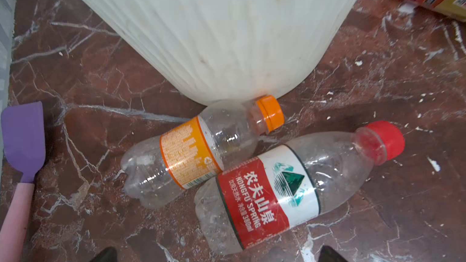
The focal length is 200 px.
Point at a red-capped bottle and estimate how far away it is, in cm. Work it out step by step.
Position in the image: (289, 185)
Endpoints: (200, 225), (401, 134)
Apparent size = sqrt((401 - 200)^2 + (225 - 134)^2) = 221 px
Real size: about 17.5 cm
Depth = focal length * real size / apparent size = 200 * 17.5 / 221 = 15.8 cm
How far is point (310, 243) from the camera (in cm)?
19.7
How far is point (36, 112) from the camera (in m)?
0.271
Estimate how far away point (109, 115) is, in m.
0.273
